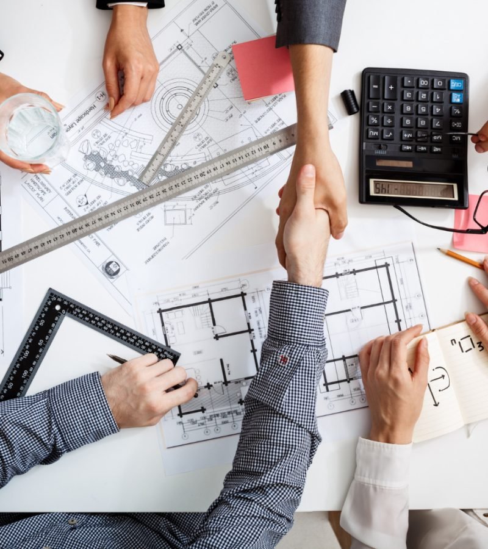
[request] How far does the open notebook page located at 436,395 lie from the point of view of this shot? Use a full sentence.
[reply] In camera coordinates, the open notebook page located at 436,395 has a depth of 0.976 m.
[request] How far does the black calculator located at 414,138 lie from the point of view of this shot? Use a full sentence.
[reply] In camera coordinates, the black calculator located at 414,138 has a depth of 0.987 m.
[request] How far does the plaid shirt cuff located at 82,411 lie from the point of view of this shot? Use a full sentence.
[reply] In camera coordinates, the plaid shirt cuff located at 82,411 has a depth of 0.956 m.
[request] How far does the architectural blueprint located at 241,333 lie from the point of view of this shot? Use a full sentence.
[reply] In camera coordinates, the architectural blueprint located at 241,333 has a depth of 0.991 m.
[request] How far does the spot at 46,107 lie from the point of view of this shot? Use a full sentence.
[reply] In camera coordinates, the spot at 46,107 has a depth of 0.971 m.
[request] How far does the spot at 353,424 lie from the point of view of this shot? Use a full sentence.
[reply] In camera coordinates, the spot at 353,424 has a depth of 0.979 m.
